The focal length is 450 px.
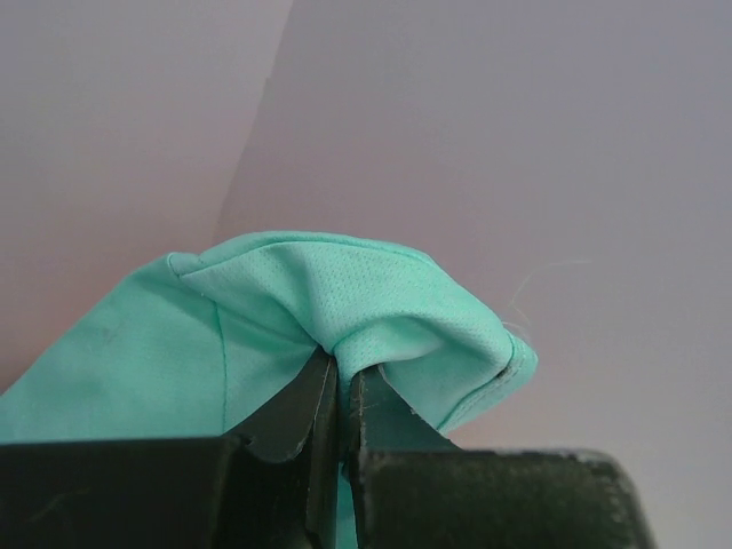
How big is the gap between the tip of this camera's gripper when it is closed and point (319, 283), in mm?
37

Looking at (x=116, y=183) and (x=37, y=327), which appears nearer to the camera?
(x=116, y=183)

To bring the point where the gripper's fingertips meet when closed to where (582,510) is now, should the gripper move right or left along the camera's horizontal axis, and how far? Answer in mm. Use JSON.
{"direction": "right", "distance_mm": 23}

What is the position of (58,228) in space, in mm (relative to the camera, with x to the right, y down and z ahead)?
(-209, -33, 292)

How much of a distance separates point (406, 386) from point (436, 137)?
24.2 cm

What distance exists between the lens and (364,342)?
0.12 meters

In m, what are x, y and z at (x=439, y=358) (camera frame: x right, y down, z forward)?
(0.019, 0.023, 0.130)

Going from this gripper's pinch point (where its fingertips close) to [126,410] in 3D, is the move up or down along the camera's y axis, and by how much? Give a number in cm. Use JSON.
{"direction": "down", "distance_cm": 2.0}

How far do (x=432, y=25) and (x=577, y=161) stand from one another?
5.17 inches

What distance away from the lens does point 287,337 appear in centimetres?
14.1

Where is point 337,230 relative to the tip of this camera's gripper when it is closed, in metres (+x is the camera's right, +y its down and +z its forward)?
(-0.025, -0.069, 0.273)

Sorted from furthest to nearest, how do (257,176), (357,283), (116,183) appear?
(257,176)
(116,183)
(357,283)

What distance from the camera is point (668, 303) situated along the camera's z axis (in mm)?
328

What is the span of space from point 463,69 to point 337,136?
11.4 centimetres

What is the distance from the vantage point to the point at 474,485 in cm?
3.2

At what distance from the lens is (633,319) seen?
34.7 cm

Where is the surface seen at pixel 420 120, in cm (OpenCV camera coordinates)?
(3.4, -11.6, 32.7)

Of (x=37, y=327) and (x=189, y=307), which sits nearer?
(x=189, y=307)

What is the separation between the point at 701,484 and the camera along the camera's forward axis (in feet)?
1.35

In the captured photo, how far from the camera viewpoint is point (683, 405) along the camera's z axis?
37.1cm

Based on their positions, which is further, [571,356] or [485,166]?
[571,356]

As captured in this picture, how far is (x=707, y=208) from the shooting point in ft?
0.93

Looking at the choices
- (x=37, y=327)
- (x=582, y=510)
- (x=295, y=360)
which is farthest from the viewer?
(x=37, y=327)

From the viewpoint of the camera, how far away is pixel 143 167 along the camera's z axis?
1.052 ft

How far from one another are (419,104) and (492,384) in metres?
0.25

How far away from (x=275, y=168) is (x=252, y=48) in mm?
109
